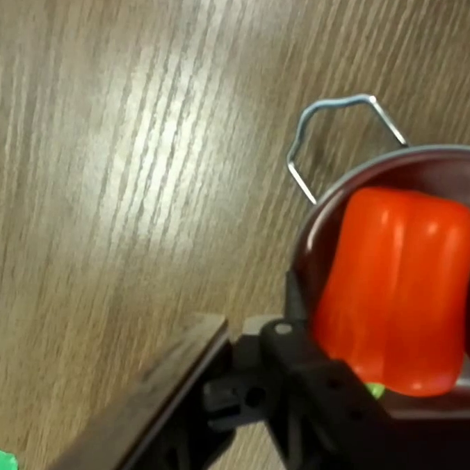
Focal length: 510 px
**Would the pepper at x=397, y=288 be too wide to fit between fingers spread 7.4 centimeters apart?**
no

**Considering only horizontal position, should the pepper at x=397, y=288 be moved right or left to be centred in the frame?**
left

